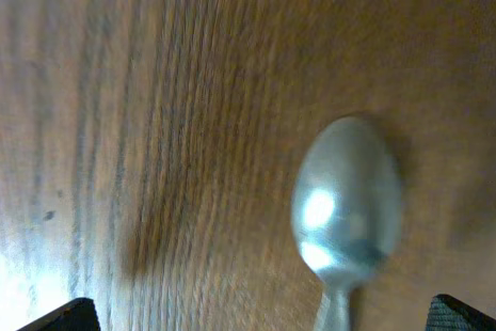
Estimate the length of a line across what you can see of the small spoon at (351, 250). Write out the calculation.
Real size ≈ 3.0 cm
Opposite edges: (299, 250), (392, 250)
Size in pixels = 392 − 299 = 93 px
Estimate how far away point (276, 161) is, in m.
0.10
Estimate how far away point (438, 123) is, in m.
0.10
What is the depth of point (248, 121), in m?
0.10
